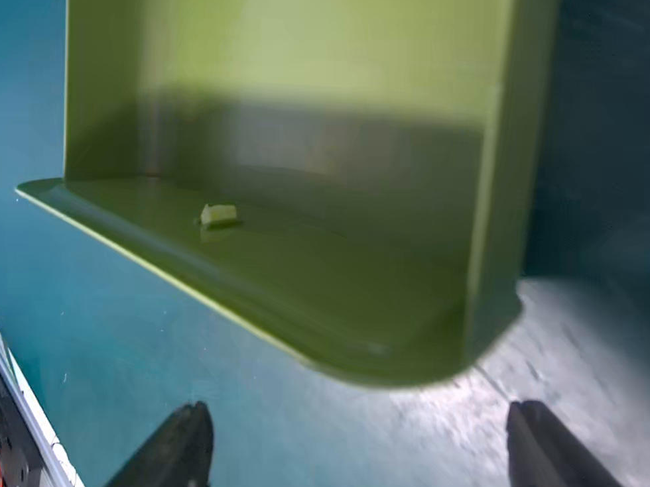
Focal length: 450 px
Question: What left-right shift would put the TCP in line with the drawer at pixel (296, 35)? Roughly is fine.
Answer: Roughly 2 cm to the left.

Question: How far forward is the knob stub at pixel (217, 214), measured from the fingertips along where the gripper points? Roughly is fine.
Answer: Roughly 7 cm.

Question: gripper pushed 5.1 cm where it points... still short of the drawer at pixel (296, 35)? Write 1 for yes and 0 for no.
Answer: 1

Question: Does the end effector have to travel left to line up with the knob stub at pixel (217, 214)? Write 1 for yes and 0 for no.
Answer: 1

